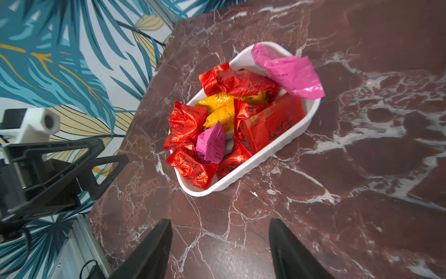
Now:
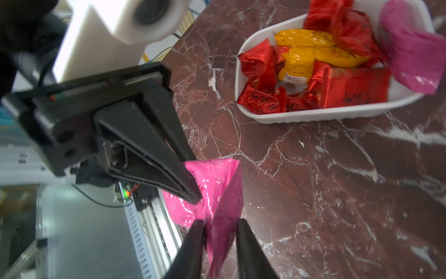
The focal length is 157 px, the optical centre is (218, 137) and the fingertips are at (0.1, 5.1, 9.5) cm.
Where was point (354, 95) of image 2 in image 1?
[277, 129]
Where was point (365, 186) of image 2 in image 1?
[328, 213]
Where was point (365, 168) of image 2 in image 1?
[318, 194]
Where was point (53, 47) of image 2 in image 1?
out of view
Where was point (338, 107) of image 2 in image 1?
[267, 145]
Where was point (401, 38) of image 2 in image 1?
[273, 68]
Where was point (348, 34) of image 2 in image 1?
[232, 88]
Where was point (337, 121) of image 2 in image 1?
[272, 156]
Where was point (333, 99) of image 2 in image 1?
[260, 142]
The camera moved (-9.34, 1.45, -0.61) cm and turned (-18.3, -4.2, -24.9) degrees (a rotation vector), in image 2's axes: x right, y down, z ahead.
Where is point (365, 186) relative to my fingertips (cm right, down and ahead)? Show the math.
Same point in image 1: (328, 213)
Lens distortion: small
Corrected for the turn = (328, 213) rotated by (18.3, 4.2, 24.9) degrees = (300, 198)
Shift in x = 300 - 365 = -65 px
Pixels from centre = 300 - 218 = 82 px
Depth = (focal length * move right - pixels from centre * move ahead) / shift = (157 * (-9.34) - 82 * (-0.61)) / (-65) = (-1466.38 - (-50.02)) / (-65) = -1416.36 / (-65) = 21.8 cm
Right of the camera: about 20.5 cm
Down from the camera: about 6.4 cm
From the fingertips = (right, down, depth) - fingertips = (20.5, 6.4, 21.8) - (0.1, 5.1, 9.5) = (20.4, 1.3, 12.3) cm
Would the fingertips close on that exact spot? no
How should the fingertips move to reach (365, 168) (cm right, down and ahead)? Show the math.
Same point in image 1: (318, 194)
Lens distortion: small
Corrected for the turn = (318, 194) rotated by (18.3, 4.2, 24.9) degrees = (302, 180)
Shift in x = 302 - 365 = -63 px
Pixels from centre = 302 - 218 = 84 px
Depth = (focal length * move right - pixels from centre * move ahead) / shift = (157 * (-9.34) - 84 * (-0.61)) / (-63) = (-1466.38 - (-51.24)) / (-63) = -1415.14 / (-63) = 22.5 cm
Right of the camera: about 21.1 cm
Down from the camera: about 4.2 cm
From the fingertips = (right, down, depth) - fingertips = (21.1, 4.2, 22.5) - (0.1, 5.1, 9.5) = (21.0, -0.9, 13.0) cm
Would the fingertips close on that exact spot? no
